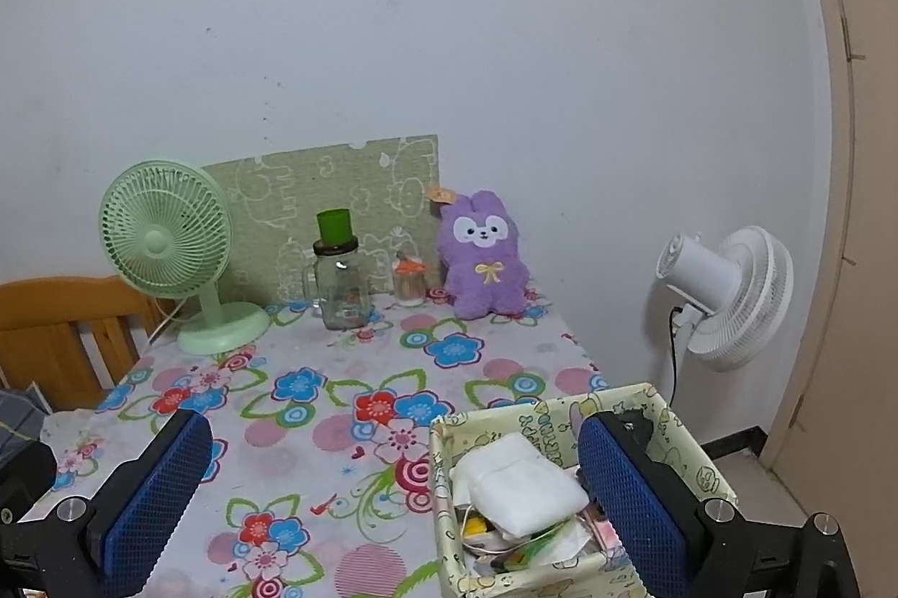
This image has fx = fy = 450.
The white floor fan located at (735,290) never gets reached by a sideways scan starting at the image centre if the scan goes which way, right or left?
1. right 2. left
2
Which should a helper touch first if told to work through the objects from right to left in this photo, the purple plush toy or the green desk fan located at (163,222)?
1. the green desk fan 2. the purple plush toy
2
If this photo were printed mirror-reversed across a two-page spread, which page would the green desk fan located at (163,222) be on, left or right?
1. left 2. right
2
To tow the white floor fan located at (735,290) closer to the centre of the photo, which side of it should the rope be tied to, left or right?
1. right 2. left
2
